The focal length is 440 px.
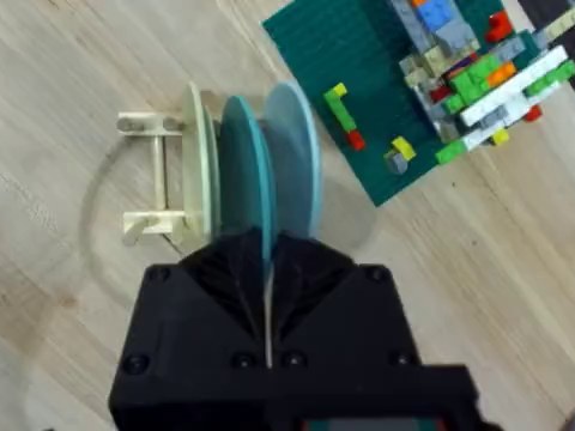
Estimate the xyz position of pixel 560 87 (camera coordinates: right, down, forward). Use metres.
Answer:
(0.217, -0.102, 0.359)

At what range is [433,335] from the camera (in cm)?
38.0

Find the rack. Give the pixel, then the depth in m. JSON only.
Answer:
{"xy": [159, 175], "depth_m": 0.301}

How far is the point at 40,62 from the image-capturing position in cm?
28.2

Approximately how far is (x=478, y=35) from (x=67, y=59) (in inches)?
11.65

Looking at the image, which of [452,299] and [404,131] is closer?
[404,131]

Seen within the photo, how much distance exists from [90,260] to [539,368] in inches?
15.60

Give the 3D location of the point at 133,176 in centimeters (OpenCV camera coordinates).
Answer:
(-11.0, -2.8, 30.7)

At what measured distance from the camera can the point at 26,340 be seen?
31.4cm

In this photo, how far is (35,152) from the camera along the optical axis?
0.292 m

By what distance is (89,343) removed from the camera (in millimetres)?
324

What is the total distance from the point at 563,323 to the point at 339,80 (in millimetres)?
297

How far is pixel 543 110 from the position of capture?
36.0 centimetres

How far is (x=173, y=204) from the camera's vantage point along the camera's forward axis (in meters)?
0.310

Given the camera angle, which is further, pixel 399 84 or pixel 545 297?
pixel 545 297

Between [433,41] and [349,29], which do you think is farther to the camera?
[349,29]

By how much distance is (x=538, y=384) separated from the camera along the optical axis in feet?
1.352

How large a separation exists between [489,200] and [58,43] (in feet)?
1.126
